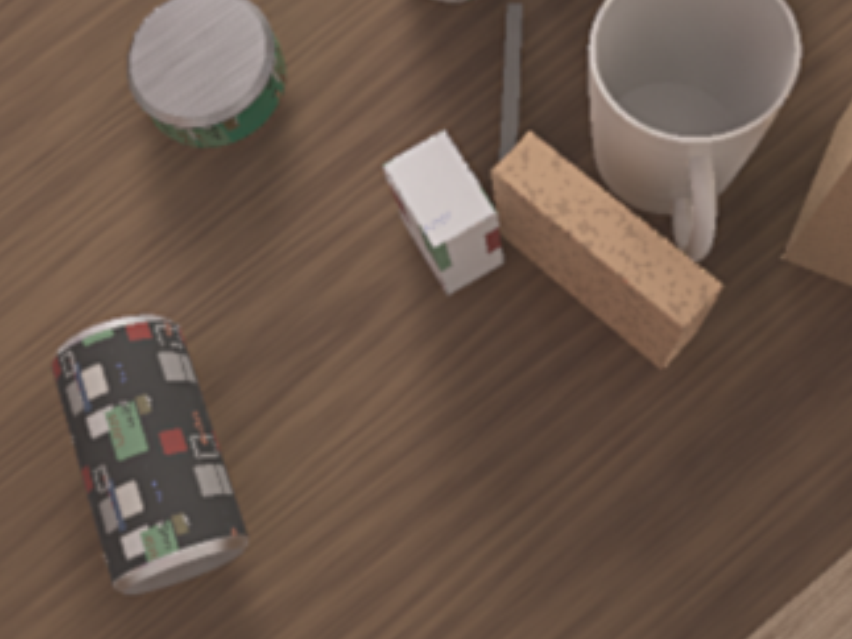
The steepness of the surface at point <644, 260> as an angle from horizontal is 0 deg.
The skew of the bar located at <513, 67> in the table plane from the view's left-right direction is 86 deg.
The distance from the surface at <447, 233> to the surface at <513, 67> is 14 centimetres.
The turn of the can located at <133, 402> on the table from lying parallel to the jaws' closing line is 69 deg.
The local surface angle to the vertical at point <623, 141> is 3 deg.
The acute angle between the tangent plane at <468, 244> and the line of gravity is 1 deg.
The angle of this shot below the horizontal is 74 deg.
